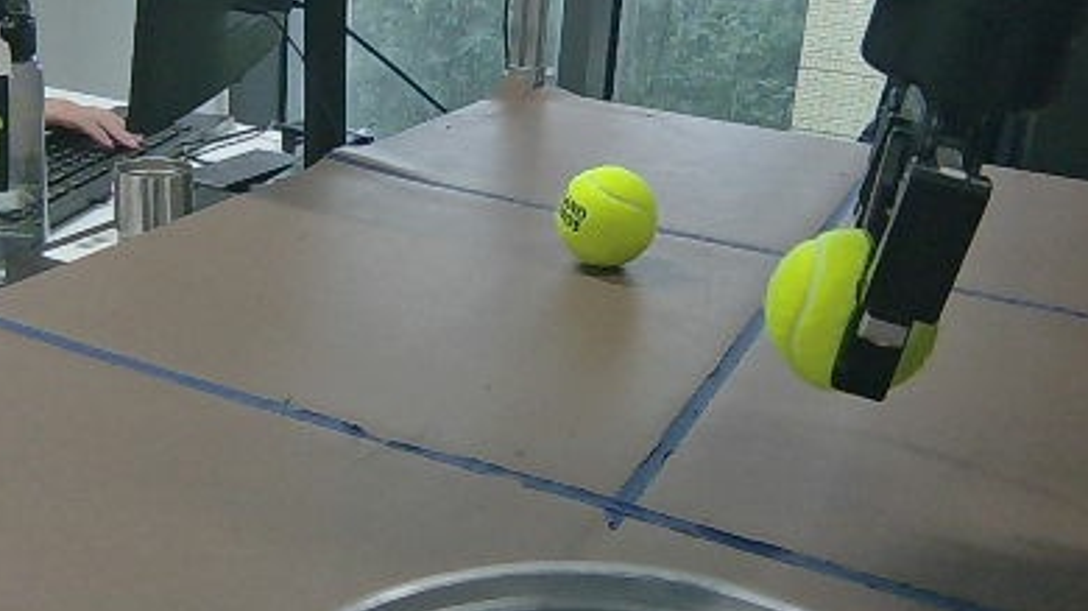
From this vantage point, how far off is the tennis ball at column 606, row 216 in mm?
Around 849 mm.
The tennis ball at column 606, row 216: how wide in mm?
Around 67 mm.
